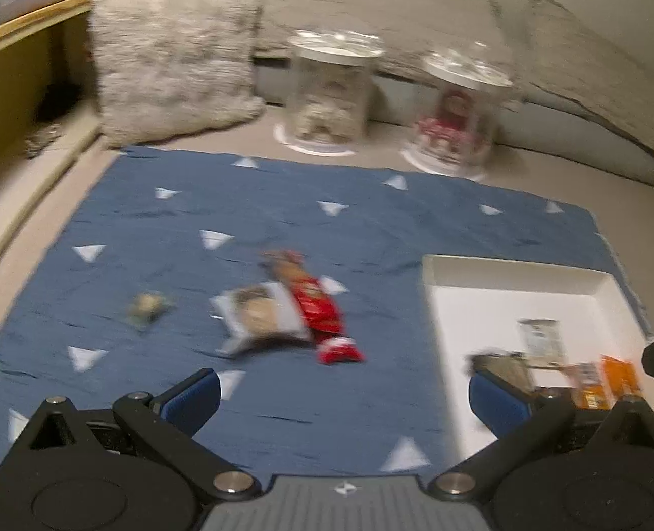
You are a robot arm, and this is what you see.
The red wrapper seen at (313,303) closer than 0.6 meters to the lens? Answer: Yes.
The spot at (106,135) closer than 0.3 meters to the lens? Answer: No.
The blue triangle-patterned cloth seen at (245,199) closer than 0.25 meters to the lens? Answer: No.
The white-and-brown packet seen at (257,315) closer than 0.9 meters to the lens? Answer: Yes.
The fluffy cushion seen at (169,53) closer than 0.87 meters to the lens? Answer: Yes.
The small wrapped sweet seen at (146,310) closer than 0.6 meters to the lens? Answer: Yes.
